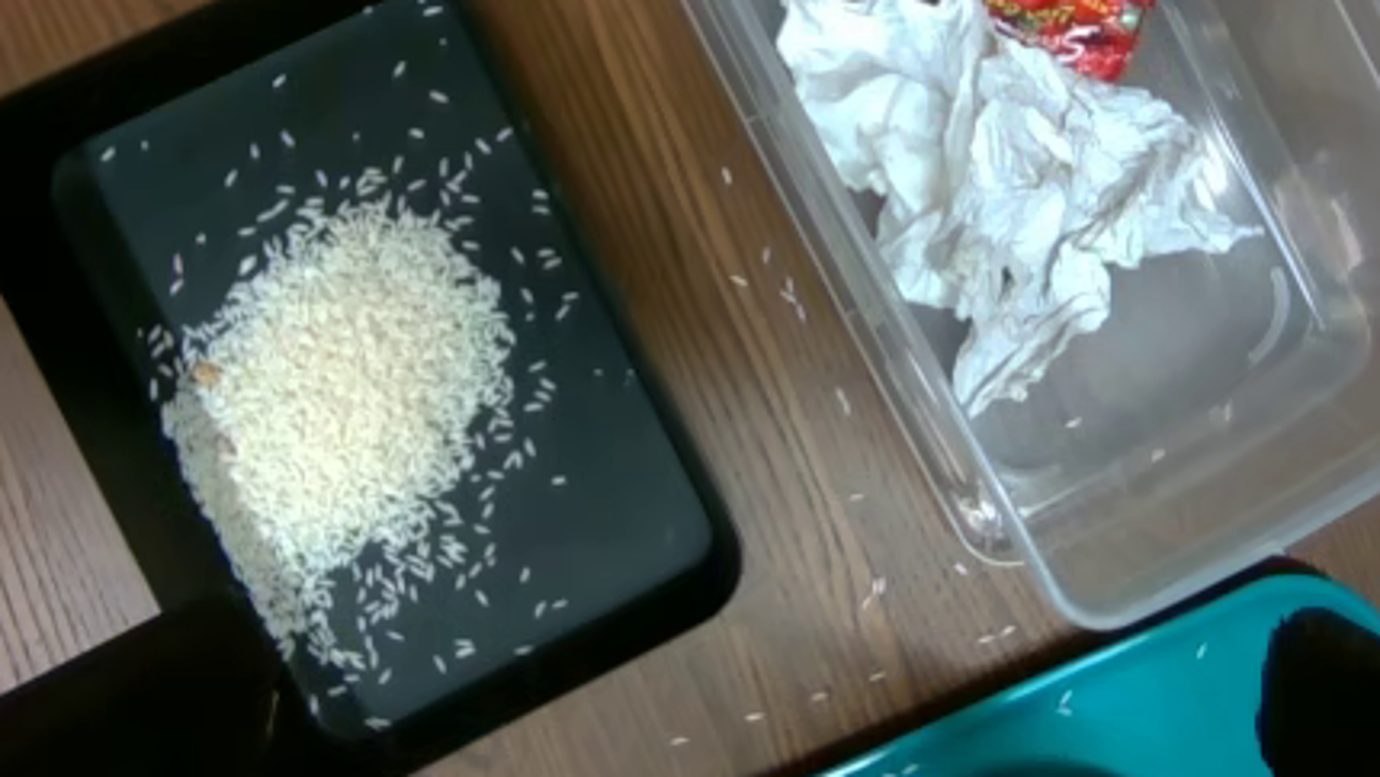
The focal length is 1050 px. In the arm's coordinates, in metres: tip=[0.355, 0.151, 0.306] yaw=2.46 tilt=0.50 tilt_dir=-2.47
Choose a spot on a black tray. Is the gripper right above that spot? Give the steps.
Black tray: pixel (85, 216)
Going straight down, the gripper lands at: (674, 398)
Gap right in the image ≈ -0.221 m
Gap up in the image ≈ 0.067 m
Image right, in the arm's axes = (cos(yaw), sin(yaw)) = (cos(2.46), sin(2.46)) = (-0.777, 0.630)
Image up, in the arm's axes = (-sin(yaw), cos(yaw)) = (-0.630, -0.777)
Move = gap right × image right + gap up × image up = -0.221 × (-0.777, 0.630) + 0.067 × (-0.630, -0.777) = (0.130, -0.191) m
Goal = tip + move = (0.355, 0.151) + (0.130, -0.191) = (0.485, -0.040) m
Length of the move = √(0.130² + (-0.191)²) = 0.231 m
Lined up (within 0.02 m)? 0.231 ≥ 0.02, so no
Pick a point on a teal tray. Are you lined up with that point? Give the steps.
Teal tray: pixel (1121, 740)
Going straight down, the gripper lands at: (674, 398)
Gap right in the image ≈ 0.180 m
Gap up in the image ≈ -0.137 m
Image right, in the arm's axes = (cos(yaw), sin(yaw)) = (cos(2.46), sin(2.46)) = (-0.777, 0.630)
Image up, in the arm's axes = (-sin(yaw), cos(yaw)) = (-0.630, -0.777)
Move = gap right × image right + gap up × image up = 0.180 × (-0.777, 0.630) + (-0.137) × (-0.630, -0.777) = (-0.054, 0.220) m
Goal = tip + move = (0.355, 0.151) + (-0.054, 0.220) = (0.301, 0.371) m
Length of the move = √((-0.054)² + 0.220²) = 0.227 m
Lined up (within 0.02 m)? 0.227 ≥ 0.02, so no
